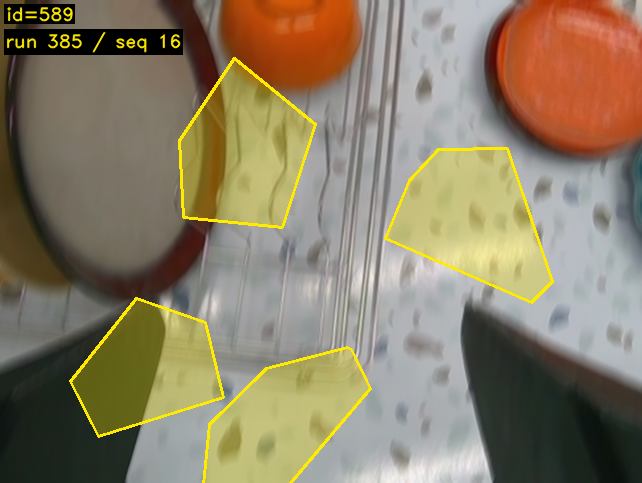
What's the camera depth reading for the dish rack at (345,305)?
about 0.398 metres
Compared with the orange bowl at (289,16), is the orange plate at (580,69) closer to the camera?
nope
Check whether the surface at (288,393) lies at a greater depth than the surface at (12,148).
yep
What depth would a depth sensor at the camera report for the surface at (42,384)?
about 0.089 metres
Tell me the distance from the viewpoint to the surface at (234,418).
about 0.378 metres
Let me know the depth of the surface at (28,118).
about 0.232 metres
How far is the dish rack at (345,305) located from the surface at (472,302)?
about 0.102 metres
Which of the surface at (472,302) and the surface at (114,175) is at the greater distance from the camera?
the surface at (472,302)
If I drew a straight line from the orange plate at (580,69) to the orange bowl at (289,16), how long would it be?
about 0.259 metres
